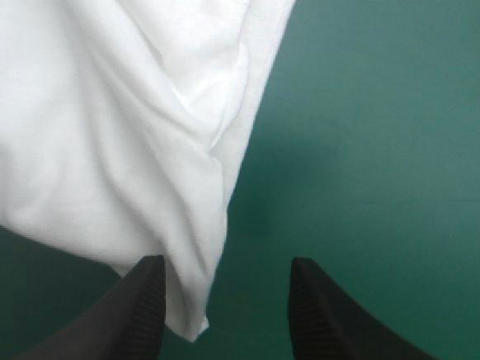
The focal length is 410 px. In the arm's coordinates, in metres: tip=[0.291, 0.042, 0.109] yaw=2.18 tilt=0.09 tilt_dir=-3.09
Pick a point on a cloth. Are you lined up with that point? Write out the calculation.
Cloth: pixel (107, 111)
Spot straight below the gripper: (225, 265)
Gap right in the image: about -0.038 m
Gap up in the image: about 0.049 m
Image right, in the arm's axes = (cos(yaw), sin(yaw)) = (cos(2.18), sin(2.18)) = (-0.572, 0.820)
Image up, in the arm's axes = (-sin(yaw), cos(yaw)) = (-0.820, -0.572)
Move = gap right * image right + gap up * image up = -0.038 * (-0.572, 0.820) + 0.049 * (-0.820, -0.572) = (-0.018, -0.059) m
New position = tip + move = (0.291, 0.042) + (-0.018, -0.059) = (0.273, -0.017) m
Distance to move = sqrt((-0.018)^2 + (-0.059)^2) = 0.062 m
Lined up (within 0.02 m)? 0.062 >= 0.02, so no
